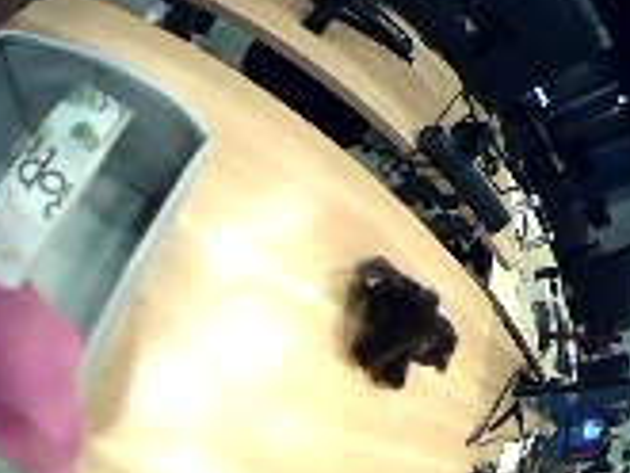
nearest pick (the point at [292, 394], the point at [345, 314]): the point at [292, 394]
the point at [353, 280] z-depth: 45.1cm
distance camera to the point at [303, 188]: 44.2cm
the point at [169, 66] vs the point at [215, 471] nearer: the point at [215, 471]
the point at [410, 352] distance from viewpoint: 40.7cm
